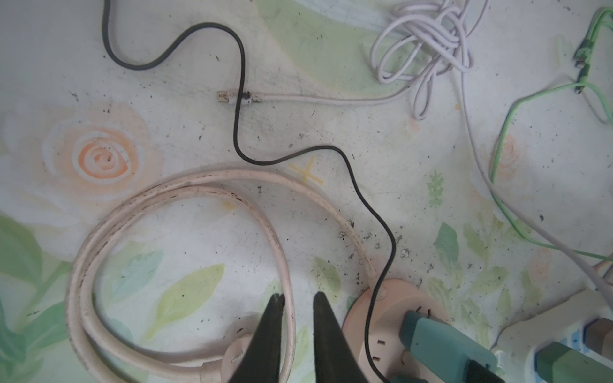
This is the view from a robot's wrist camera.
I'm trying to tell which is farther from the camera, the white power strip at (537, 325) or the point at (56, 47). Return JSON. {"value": "white power strip at (537, 325)"}
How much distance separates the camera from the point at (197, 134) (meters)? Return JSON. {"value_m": 0.154}
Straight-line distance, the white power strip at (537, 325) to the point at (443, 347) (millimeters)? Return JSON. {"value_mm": 224}
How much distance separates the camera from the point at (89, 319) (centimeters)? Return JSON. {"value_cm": 13.7}
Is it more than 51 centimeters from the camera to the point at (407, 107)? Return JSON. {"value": false}
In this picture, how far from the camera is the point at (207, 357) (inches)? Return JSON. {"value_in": 6.4}
